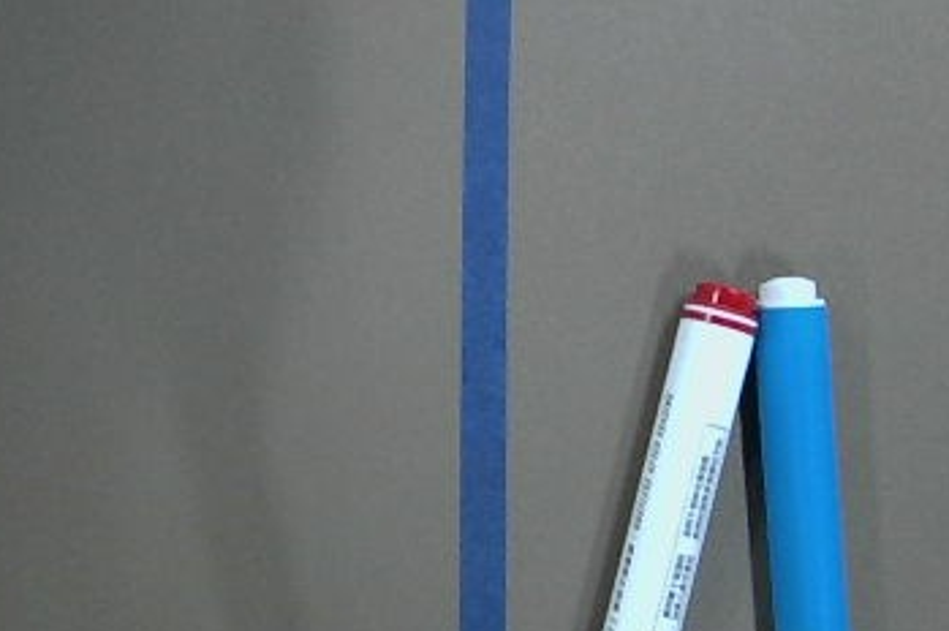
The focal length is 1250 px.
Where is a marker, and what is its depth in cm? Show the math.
Pixel: (798, 417)
Endpoints: (769, 574), (845, 569)
Size in the image = √((845 - 769)² + (574 - 569)²) = 76 px
Actual size ≈ 1.5 cm
Distance = focal length · actual size / size in the image = 1250 · 1.5 / 76 = 24.7 cm
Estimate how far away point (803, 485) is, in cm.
26.0
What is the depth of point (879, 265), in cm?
27.7
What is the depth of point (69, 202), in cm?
27.1
